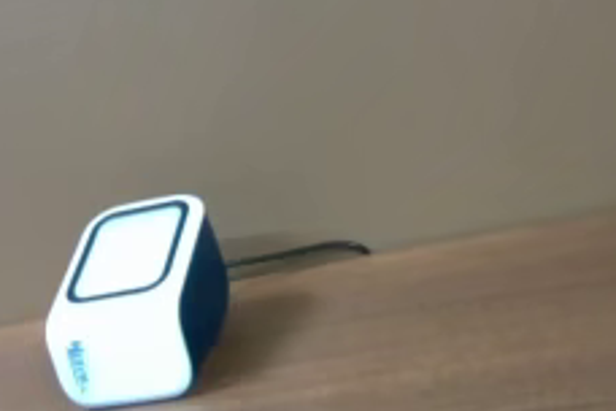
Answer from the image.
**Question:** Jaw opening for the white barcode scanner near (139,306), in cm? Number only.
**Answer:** 11.5

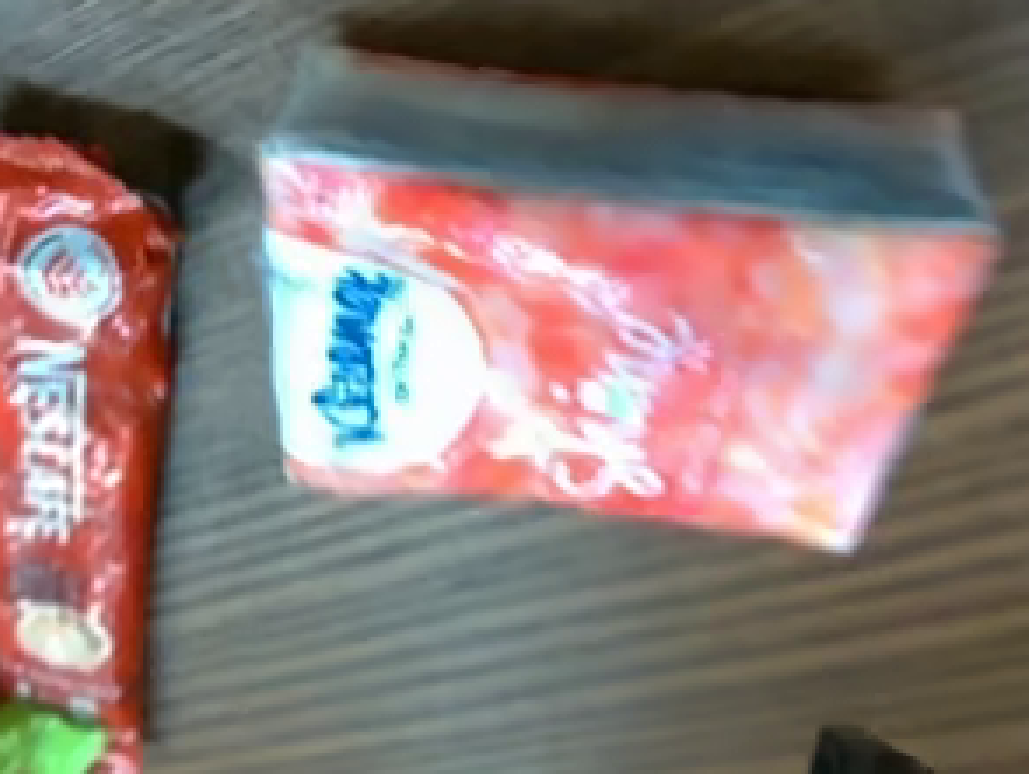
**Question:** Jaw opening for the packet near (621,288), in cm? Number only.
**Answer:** 5.0

